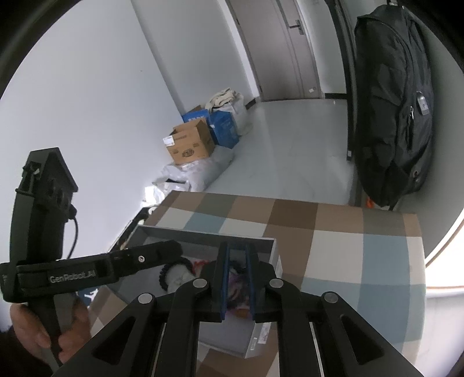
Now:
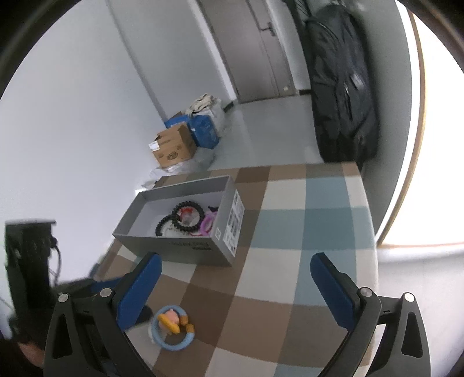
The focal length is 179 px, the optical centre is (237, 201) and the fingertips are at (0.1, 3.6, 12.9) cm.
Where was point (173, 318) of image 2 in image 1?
out of view
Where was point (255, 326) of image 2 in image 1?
out of view
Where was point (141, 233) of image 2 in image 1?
[137, 282]
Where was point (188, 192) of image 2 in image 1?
[207, 242]
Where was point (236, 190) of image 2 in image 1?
[279, 255]
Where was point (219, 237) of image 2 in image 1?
[254, 346]
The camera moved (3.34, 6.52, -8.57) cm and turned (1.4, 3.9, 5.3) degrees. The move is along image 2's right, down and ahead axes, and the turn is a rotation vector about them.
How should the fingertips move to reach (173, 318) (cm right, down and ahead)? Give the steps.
Same point in image 1: out of view, so can't triangulate
Estimated depth ~ 15.4 cm
Right of the camera ~ -6.9 cm
Down from the camera ~ 12.6 cm
From the fingertips = (right, down, depth) - fingertips = (-6.9, 12.6, 15.4) - (0.1, 3.6, 12.9) = (-7.0, 9.0, 2.5) cm
Between the fingers? no
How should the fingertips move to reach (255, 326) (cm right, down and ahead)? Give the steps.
Same point in image 1: out of view, so can't triangulate
Estimated depth ~ 14.5 cm
Right of the camera ~ 1.8 cm
Down from the camera ~ 12.4 cm
From the fingertips = (right, down, depth) - fingertips = (1.8, 12.4, 14.5) - (0.1, 3.6, 12.9) = (1.7, 8.8, 1.6) cm
Between the fingers? no
